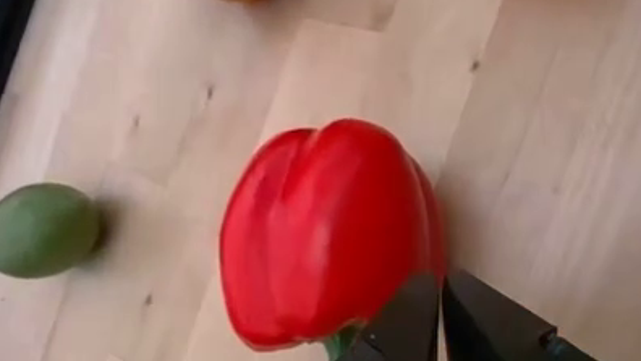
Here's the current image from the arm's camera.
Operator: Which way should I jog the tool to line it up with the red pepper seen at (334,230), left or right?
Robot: Pretty sure it's left.
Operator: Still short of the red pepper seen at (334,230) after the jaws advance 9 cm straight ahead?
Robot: nope
